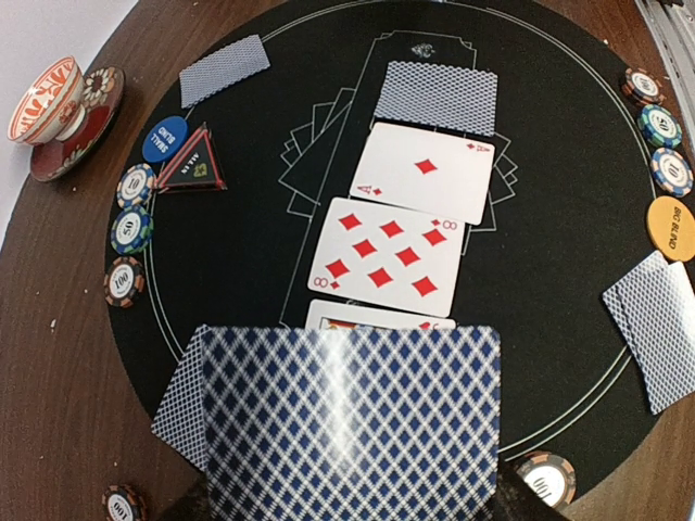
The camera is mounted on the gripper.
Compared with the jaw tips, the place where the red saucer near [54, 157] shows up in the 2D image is higher.
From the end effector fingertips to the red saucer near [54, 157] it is 17.5 inches.
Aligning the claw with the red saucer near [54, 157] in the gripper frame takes 13.7 inches to the left and 3.1 inches up.
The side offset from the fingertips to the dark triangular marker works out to 5.1 inches to the left.
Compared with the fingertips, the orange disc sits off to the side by 8.4 inches to the right.
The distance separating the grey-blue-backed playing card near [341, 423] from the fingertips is 1.5 inches.
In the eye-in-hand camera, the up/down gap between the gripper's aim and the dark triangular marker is 2.1 inches up.
